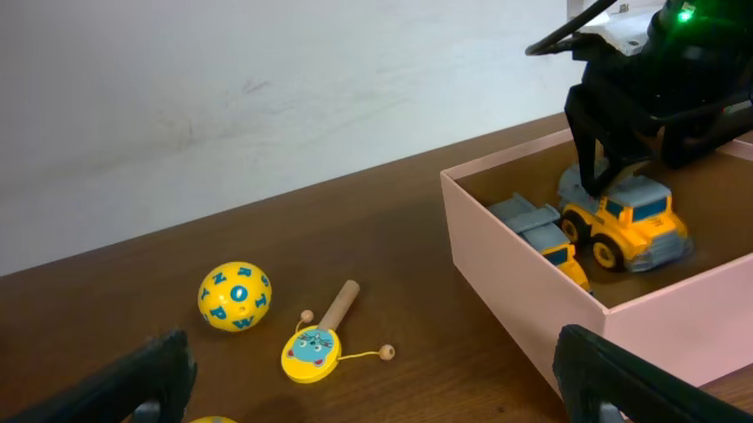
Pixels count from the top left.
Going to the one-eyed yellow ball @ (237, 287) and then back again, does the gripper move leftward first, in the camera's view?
yes
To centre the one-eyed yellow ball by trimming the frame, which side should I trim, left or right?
right
